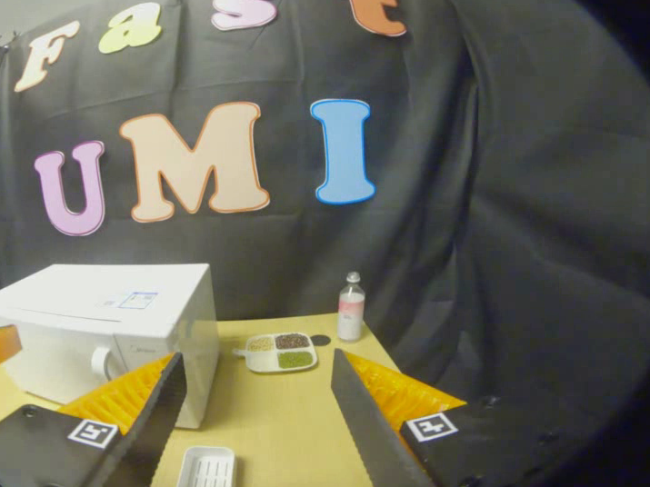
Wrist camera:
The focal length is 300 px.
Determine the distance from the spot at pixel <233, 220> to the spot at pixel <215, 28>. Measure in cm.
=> 64.2 centimeters
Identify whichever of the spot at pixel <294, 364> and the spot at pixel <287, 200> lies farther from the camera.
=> the spot at pixel <287, 200>
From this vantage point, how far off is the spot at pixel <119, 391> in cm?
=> 8.3 centimeters
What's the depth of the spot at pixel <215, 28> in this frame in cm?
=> 56.2 centimeters
